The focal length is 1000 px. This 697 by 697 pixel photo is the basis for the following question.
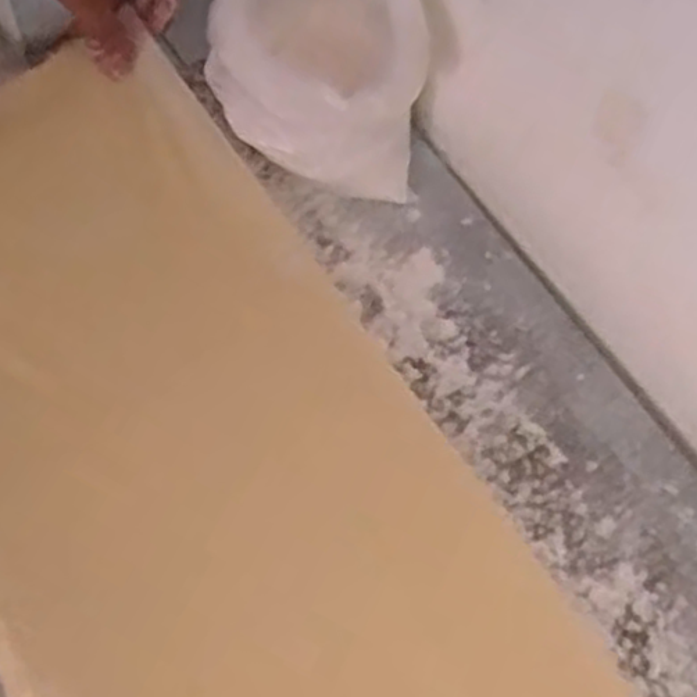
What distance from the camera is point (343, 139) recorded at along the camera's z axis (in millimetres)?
523

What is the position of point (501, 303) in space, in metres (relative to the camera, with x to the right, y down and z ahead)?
(0.085, -0.025, 0.552)

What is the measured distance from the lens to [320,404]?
0.509m

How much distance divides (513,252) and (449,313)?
55mm

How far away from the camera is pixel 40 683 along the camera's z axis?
44.0 cm

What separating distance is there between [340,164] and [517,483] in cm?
19.6

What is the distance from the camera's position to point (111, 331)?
0.515 meters

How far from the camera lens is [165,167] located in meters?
0.548

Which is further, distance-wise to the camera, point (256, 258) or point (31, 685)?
point (256, 258)

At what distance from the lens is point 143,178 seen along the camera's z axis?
0.545m

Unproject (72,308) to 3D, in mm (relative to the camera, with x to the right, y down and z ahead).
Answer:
(-143, -21, 516)

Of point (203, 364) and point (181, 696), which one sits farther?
point (203, 364)

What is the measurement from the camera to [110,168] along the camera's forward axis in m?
0.543

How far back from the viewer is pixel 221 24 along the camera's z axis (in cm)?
49.3

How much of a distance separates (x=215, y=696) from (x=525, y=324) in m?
0.249

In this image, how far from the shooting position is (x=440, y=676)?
45.5cm

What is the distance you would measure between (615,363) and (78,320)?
0.938ft

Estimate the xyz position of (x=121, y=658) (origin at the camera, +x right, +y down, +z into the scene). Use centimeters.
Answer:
(-10.0, 13.6, 45.1)

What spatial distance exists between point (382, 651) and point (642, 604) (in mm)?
134

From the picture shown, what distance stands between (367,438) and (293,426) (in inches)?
1.47

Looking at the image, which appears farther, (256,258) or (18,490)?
(256,258)
